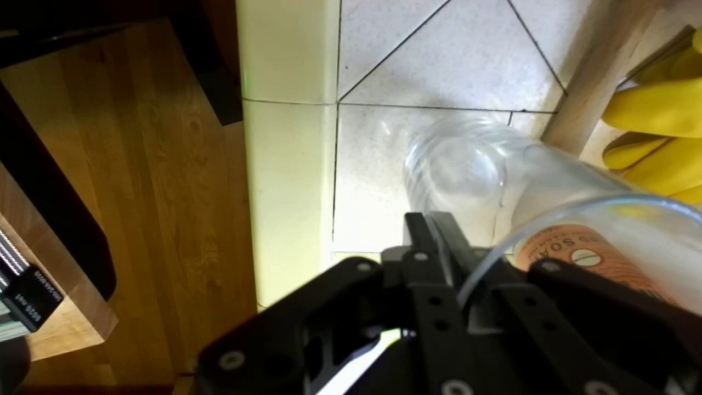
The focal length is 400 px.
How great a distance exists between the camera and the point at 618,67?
0.710 feet

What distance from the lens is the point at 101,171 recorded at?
3.923 feet

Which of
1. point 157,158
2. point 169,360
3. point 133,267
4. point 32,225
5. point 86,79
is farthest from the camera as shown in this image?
point 169,360

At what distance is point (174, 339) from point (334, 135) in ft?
5.08

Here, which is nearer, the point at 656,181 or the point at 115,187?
the point at 656,181

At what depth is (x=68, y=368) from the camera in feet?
5.09

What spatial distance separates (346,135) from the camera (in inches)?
9.80

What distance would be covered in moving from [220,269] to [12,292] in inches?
44.62

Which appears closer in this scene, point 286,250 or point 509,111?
point 509,111

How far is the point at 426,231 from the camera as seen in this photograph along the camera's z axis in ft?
0.49

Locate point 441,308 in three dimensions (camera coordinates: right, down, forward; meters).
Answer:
(0.020, 0.026, 0.095)

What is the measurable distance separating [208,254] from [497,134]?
1281 mm

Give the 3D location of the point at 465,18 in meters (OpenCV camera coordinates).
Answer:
(0.061, -0.098, 0.219)

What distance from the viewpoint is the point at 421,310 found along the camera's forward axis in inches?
3.68

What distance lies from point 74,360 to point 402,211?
5.832 ft

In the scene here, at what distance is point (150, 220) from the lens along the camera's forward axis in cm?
128.5

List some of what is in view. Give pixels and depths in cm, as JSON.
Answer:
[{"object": "tiled counter", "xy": [373, 181], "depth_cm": 26.5}]

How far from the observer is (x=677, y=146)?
0.748 ft
